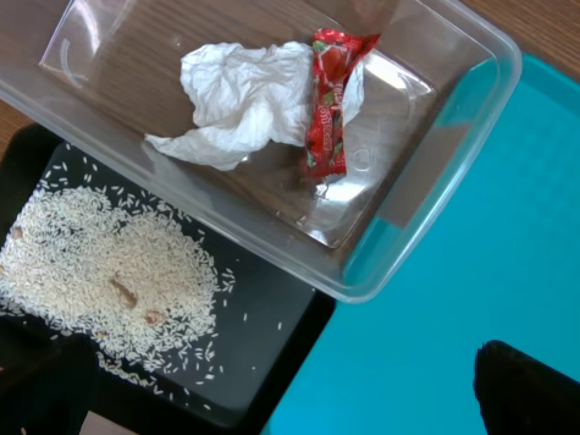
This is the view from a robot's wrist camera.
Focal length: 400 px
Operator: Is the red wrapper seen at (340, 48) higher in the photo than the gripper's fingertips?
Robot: Yes.
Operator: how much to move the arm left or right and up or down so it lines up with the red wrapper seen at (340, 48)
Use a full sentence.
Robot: To point right at the red wrapper, I need to shift 3.9 cm to the right and 5.5 cm up.
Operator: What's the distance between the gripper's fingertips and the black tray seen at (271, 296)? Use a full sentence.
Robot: The Euclidean distance from the gripper fingertips to the black tray is 25.0 cm.
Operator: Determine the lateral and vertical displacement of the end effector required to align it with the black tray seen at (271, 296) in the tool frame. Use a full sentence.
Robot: Aligning the claw with the black tray seen at (271, 296) in the end effector's frame takes 1.5 cm to the left and 14.0 cm down.
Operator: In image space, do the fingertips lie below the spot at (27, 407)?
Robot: No.
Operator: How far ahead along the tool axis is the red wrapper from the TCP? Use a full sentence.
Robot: The fingertips would come level with the red wrapper after a forward move of 25.4 cm.
